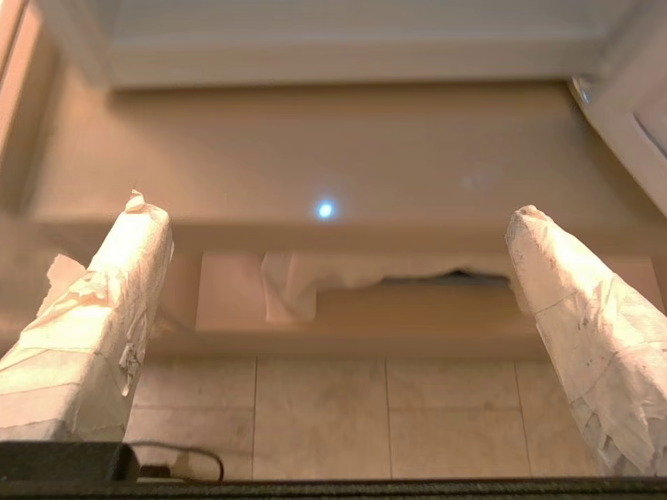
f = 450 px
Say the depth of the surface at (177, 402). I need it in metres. 1.088 m
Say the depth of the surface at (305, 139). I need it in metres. 0.314 m
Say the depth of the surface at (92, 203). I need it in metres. 0.292 m
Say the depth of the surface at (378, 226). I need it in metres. 0.301 m
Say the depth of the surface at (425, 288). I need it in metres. 0.788 m
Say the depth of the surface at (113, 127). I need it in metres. 0.311 m
